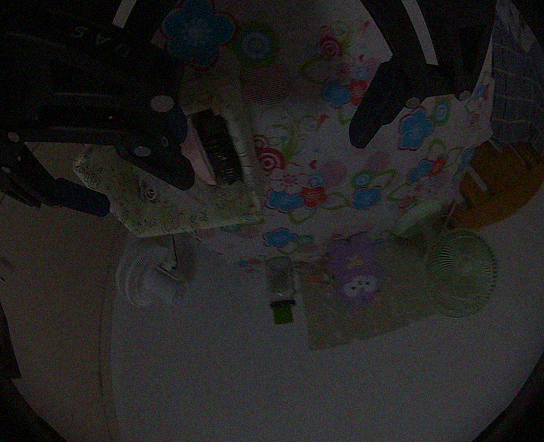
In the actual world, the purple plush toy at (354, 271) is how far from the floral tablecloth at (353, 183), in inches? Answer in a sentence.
Between the purple plush toy at (354, 271) and the floral tablecloth at (353, 183), the distance is 10.1in.
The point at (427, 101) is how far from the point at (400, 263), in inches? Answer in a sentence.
The Euclidean distance from the point at (400, 263) to the point at (427, 101) measures 19.7in.
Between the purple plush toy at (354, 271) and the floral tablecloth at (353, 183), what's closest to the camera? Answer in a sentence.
Out of the purple plush toy at (354, 271) and the floral tablecloth at (353, 183), closest to the camera is the floral tablecloth.
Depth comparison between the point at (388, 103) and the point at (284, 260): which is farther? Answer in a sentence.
For the point at (388, 103) versus the point at (284, 260), the deeper object is the point at (284, 260).
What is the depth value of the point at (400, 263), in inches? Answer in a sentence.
The distance between the lens and the point at (400, 263) is 21.6in.
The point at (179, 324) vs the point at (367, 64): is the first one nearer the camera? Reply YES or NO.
NO
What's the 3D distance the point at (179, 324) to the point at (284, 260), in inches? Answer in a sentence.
Measured point to point, the point at (179, 324) and the point at (284, 260) are 21.6in apart.
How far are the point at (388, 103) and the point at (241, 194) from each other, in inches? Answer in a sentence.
The actual distance between the point at (388, 103) and the point at (241, 194) is close to 8.1in.
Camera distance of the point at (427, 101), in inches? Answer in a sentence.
The point at (427, 101) lies at roughly 9.0in from the camera.
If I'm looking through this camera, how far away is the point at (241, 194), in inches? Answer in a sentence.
The range from the camera to the point at (241, 194) is 10.1in.
